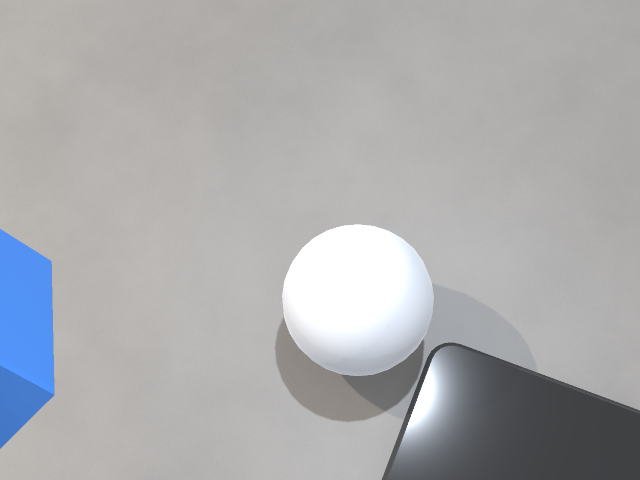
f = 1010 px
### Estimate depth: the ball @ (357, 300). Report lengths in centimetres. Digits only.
35.1

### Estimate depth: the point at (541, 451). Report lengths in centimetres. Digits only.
37.5

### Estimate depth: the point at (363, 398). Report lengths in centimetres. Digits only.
39.3

